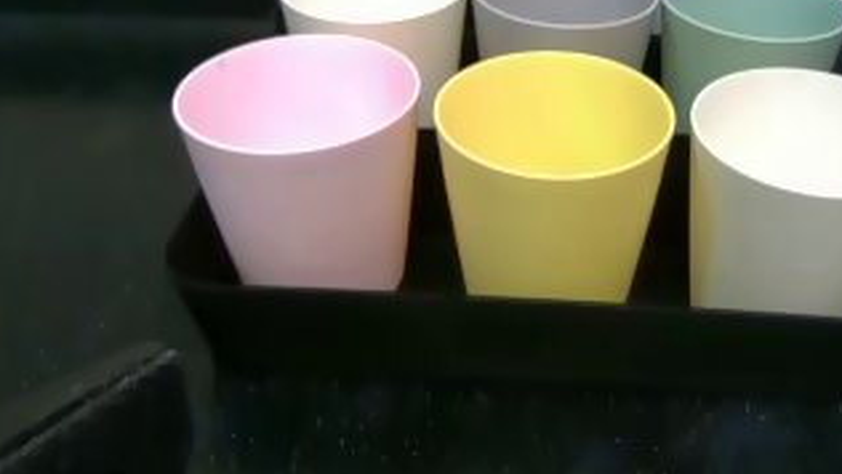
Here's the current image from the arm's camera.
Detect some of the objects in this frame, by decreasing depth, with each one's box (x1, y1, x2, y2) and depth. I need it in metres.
1. yellow cup: [434, 51, 674, 304]; 0.311 m
2. pink cup: [173, 35, 421, 290]; 0.246 m

